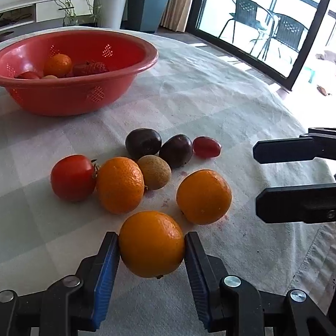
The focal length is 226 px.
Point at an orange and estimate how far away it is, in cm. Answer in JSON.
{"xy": [151, 244], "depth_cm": 10.6}
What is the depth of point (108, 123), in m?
0.226
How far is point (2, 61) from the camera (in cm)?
20.8
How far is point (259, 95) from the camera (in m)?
0.344
